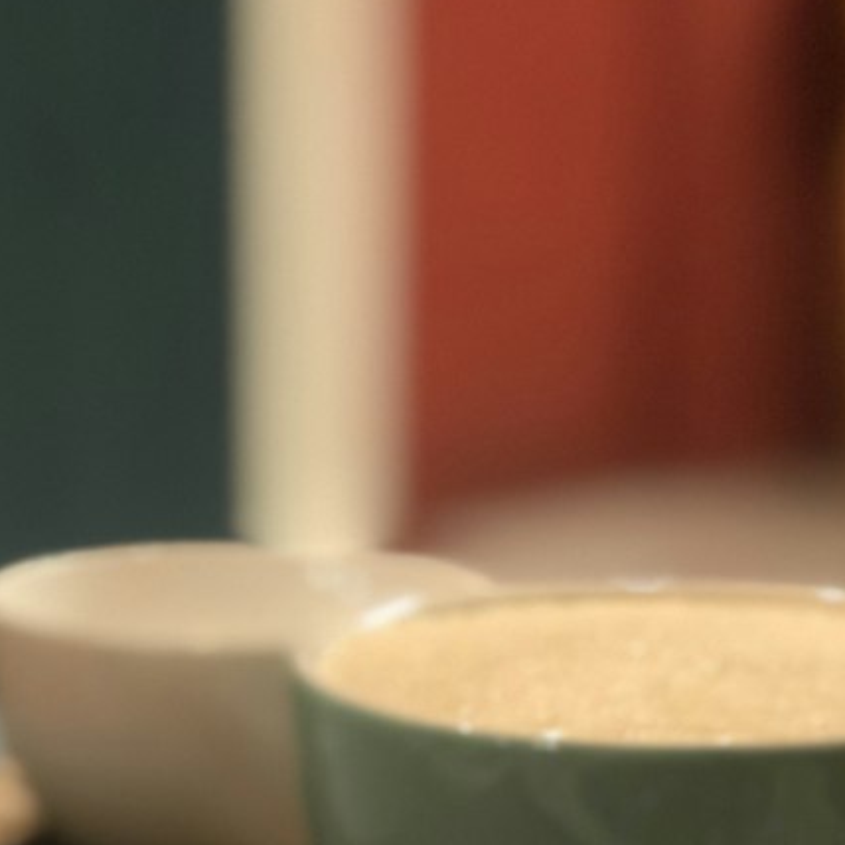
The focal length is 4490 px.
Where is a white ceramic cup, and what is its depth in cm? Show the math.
Location: (180, 688)
Opposite edges: (16, 751), (480, 577)
Apparent size = sqrt((480 - 16)^2 + (751 - 577)^2) = 496 px
True size: about 8.2 cm
Distance = focal length * true size / apparent size = 4490 * 8.2 / 496 = 74.2 cm
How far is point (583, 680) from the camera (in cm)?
63.7
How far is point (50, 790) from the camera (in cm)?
74.3
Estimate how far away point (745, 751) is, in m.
0.61
